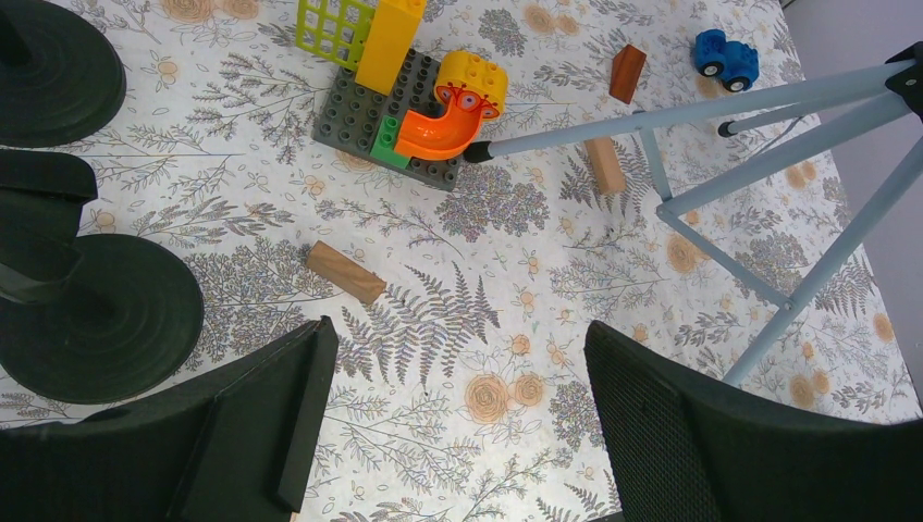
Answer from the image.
Suppose the black hub at pixel x=62, y=73 stays put and the gripper edges left from the camera's view. Does the gap between them shrink?
=> yes
Someone sharing the camera's viewpoint is told to glance toward the black hub at pixel x=62, y=73. With 12 o'clock straight ahead, should they glance nearer 3 o'clock or 9 o'clock?
=> 9 o'clock
